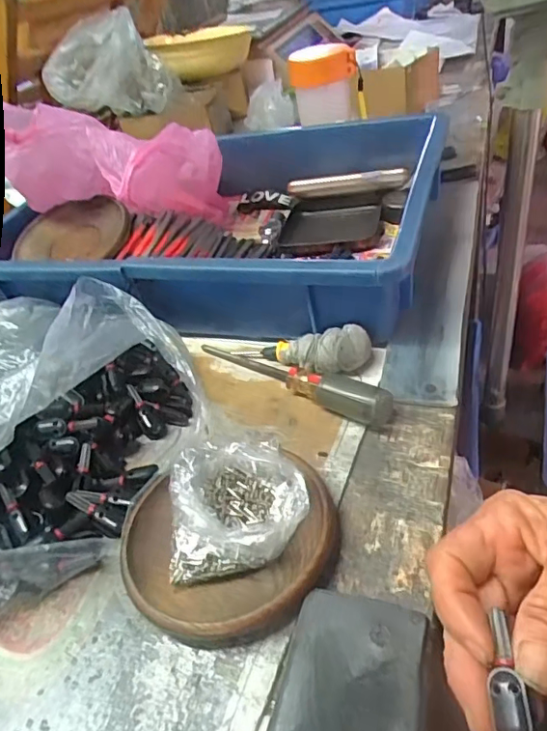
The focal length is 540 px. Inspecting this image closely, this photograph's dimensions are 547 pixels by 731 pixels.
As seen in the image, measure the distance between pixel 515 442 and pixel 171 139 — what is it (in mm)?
864

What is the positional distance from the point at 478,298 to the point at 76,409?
37.80 inches

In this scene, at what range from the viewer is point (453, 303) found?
1.330ft

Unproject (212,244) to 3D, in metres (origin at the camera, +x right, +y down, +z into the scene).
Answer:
(-0.057, -0.113, 0.510)

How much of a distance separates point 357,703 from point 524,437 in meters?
0.924

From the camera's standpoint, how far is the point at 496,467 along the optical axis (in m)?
1.019

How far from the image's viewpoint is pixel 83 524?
0.311m

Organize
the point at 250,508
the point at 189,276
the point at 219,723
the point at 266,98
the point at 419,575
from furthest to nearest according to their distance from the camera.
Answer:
1. the point at 266,98
2. the point at 189,276
3. the point at 250,508
4. the point at 419,575
5. the point at 219,723

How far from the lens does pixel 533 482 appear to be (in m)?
0.988

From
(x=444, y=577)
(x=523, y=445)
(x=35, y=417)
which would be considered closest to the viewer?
(x=444, y=577)

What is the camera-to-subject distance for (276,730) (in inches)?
8.41

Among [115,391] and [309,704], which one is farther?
[115,391]

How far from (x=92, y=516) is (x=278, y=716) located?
15.7 cm

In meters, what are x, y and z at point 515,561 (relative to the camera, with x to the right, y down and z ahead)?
(0.098, 0.080, 0.214)

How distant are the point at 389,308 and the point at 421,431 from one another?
0.289 ft

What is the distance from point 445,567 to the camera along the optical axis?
0.678 feet

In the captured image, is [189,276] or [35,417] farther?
[189,276]

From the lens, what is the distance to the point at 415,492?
0.992 ft

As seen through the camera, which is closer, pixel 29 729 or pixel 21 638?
pixel 29 729

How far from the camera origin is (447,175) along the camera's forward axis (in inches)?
22.86

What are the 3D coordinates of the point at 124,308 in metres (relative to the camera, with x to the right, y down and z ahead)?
(-0.109, -0.042, 0.396)

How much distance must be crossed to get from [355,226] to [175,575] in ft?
1.347

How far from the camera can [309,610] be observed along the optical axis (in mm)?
249
